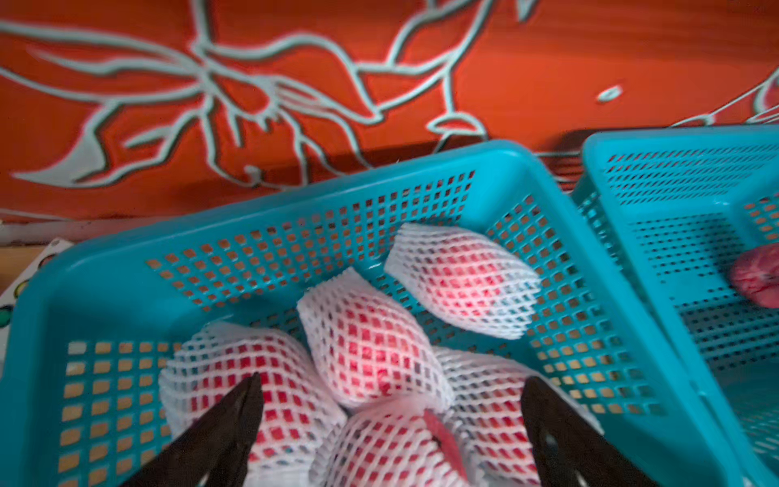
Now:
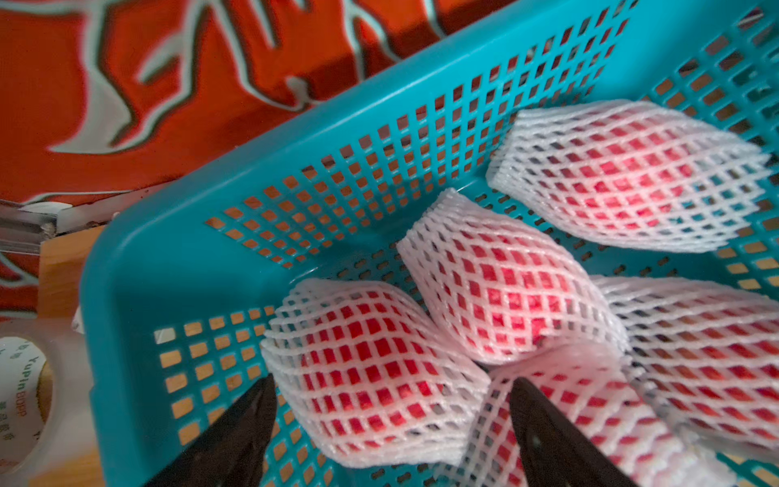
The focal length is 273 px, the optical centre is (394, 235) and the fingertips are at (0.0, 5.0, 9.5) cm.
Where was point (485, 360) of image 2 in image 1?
[344, 401]
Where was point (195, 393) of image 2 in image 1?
[86, 404]
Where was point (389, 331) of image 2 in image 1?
[271, 367]
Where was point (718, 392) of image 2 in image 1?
[497, 438]
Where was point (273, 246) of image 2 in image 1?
[196, 290]
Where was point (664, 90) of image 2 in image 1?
[499, 227]
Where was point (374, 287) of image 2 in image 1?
[272, 333]
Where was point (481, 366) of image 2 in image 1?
[341, 406]
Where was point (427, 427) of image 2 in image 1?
[282, 448]
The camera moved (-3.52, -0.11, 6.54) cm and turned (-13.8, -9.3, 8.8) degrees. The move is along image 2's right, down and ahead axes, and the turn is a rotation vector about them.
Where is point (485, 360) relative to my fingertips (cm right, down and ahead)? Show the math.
In image 1: (344, 401)
Lens distortion: small
With the camera's turn undone = (344, 401) rotated by (13.8, 9.3, -8.8) degrees = (410, 322)
Disparity in x = 410 - 485 = -75 px
Pixels from centre = 410 - 394 = 16 px
Depth = (focal length * move right - pixels from centre * move ahead) / disparity = (273 * (-3.52) - 16 * 6.54) / (-75) = (-960.96 - 104.64) / (-75) = -1065.6 / (-75) = 14.2 cm
Right of the camera ~ 4.8 cm
Down from the camera ~ 6.1 cm
Offset = (right, down, depth) - fingertips = (4.8, 6.1, 14.2) - (0.0, 5.0, 9.5) = (4.8, 1.1, 4.7) cm
Between the fingers? no
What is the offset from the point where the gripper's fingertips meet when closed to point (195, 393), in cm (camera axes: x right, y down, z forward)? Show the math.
In image 1: (86, 404)
Lens distortion: small
With the camera's turn undone = (86, 404) rotated by (13.8, 9.3, -8.8) degrees = (214, 339)
Disparity in y = 339 - 393 = -54 px
Pixels from centre = 339 - 235 = 104 px
Depth = (focal length * move down - pixels from centre * move ahead) / disparity = (273 * (-0.11) - 104 * 6.54) / (-54) = (-30.03 - 680.16) / (-54) = -710.19 / (-54) = 13.2 cm
Right of the camera ~ -9.7 cm
Down from the camera ~ 7.2 cm
Offset = (right, down, depth) - fingertips = (-9.7, 7.2, 13.2) - (0.0, 5.0, 9.5) = (-9.7, 2.2, 3.7) cm
Between the fingers? no
